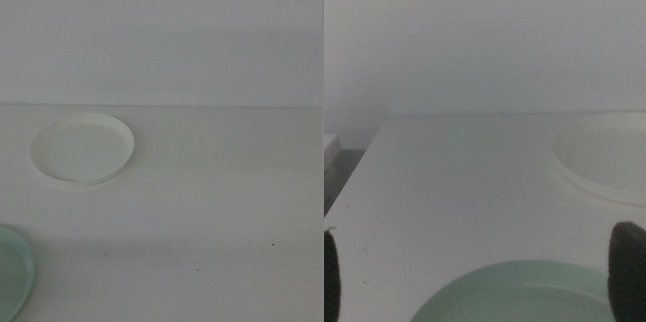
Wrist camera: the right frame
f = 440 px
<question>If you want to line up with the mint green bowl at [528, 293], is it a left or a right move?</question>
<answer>right</answer>
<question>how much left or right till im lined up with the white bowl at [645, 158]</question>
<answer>right 20.6cm</answer>
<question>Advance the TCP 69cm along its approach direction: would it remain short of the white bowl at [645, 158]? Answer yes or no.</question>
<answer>no</answer>
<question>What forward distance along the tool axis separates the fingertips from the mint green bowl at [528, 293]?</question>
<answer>17.3cm</answer>
